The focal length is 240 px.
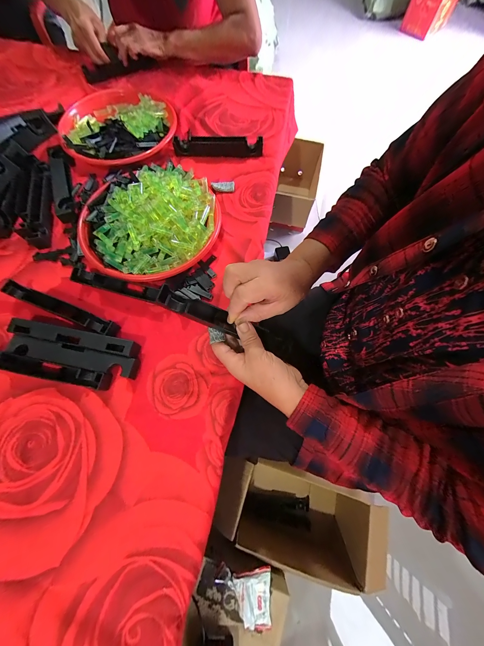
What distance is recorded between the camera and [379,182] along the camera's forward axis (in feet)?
1.071

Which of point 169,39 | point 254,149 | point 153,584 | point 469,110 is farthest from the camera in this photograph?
point 169,39

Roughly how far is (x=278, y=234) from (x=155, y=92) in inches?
26.16

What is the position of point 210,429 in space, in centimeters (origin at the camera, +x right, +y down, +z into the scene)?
(-4.6, 15.7, 34.6)

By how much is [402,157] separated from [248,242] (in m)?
0.252

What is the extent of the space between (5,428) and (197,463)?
0.915ft

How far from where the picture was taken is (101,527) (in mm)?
308

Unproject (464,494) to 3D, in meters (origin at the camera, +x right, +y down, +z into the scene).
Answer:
(0.201, 0.155, 0.213)

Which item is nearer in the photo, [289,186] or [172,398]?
[172,398]

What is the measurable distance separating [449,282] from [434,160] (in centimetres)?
14.3

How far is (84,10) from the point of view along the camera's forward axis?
0.510 m

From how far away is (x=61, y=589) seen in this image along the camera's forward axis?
0.287m

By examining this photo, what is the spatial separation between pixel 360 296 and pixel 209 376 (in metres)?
0.248

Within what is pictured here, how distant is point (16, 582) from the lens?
0.290 metres

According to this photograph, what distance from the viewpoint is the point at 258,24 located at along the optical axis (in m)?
0.644

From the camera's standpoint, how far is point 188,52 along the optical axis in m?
0.626

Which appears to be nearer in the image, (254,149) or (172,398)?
(172,398)

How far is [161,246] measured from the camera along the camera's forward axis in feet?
1.322

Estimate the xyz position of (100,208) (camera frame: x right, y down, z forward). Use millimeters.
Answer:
(-258, -209, 430)

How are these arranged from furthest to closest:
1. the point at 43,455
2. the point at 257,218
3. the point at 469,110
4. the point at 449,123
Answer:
the point at 257,218, the point at 43,455, the point at 449,123, the point at 469,110

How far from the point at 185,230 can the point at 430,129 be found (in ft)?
1.135

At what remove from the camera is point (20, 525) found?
30.7cm

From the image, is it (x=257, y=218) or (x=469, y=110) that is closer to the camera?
(x=469, y=110)
